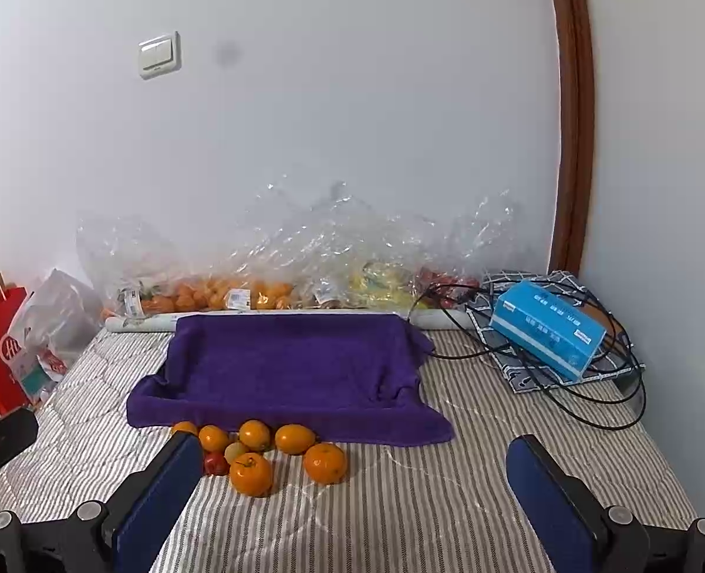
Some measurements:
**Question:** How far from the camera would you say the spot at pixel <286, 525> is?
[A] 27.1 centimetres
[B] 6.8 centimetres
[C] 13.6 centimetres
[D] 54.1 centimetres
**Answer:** A

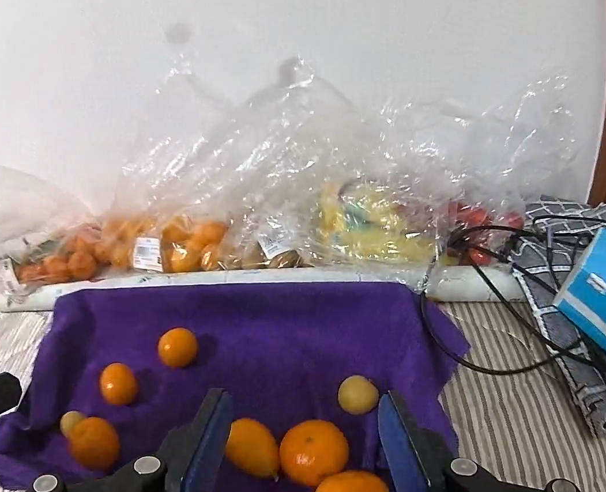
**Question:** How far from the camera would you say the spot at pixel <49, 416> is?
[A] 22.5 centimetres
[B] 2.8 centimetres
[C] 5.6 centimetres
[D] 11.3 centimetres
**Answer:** A

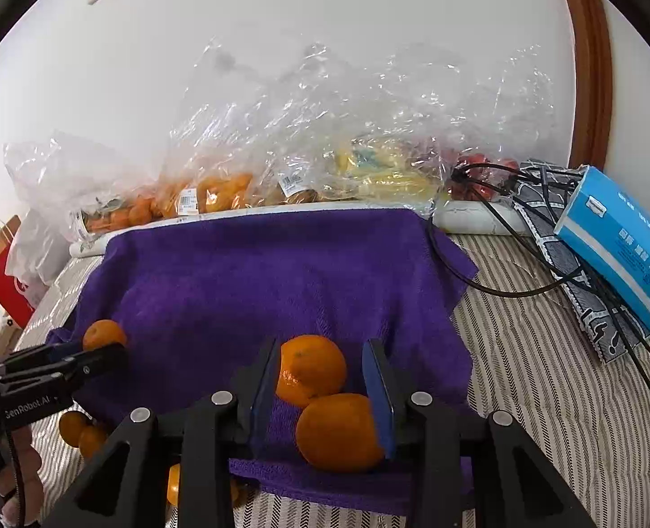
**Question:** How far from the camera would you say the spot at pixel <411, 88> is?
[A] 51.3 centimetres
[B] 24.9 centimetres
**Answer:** B

